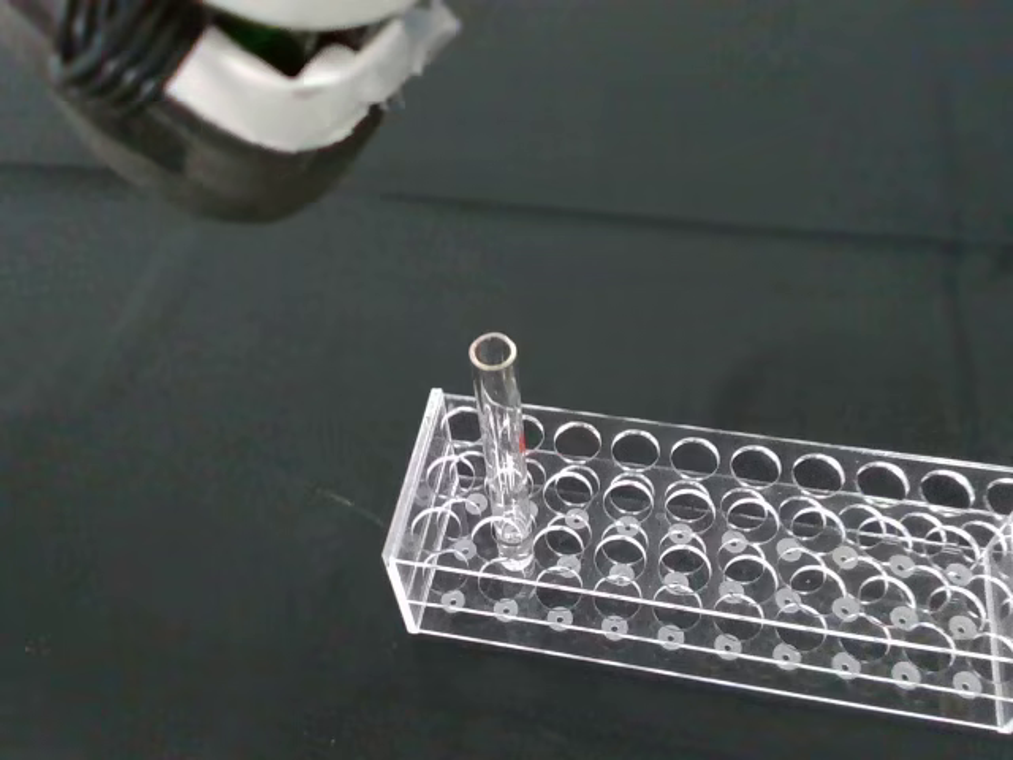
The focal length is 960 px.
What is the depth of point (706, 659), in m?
0.405
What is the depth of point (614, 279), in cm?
53.6
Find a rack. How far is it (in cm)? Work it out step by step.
Position in the image: (713, 570)
Endpoints: (691, 677), (732, 432)
Size in the image = √((732 - 691)² + (677 - 432)²) = 248 px
Actual size ≈ 10.4 cm
Depth = focal length × actual size / size in the image = 960 × 10.4 / 248 = 40.3 cm
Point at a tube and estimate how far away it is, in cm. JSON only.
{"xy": [504, 444], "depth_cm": 35.5}
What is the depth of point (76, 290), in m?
0.553
